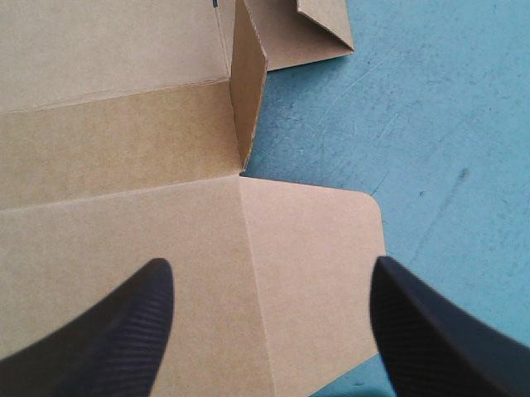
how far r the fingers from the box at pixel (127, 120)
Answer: 250 millimetres
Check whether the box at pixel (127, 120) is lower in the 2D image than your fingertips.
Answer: no
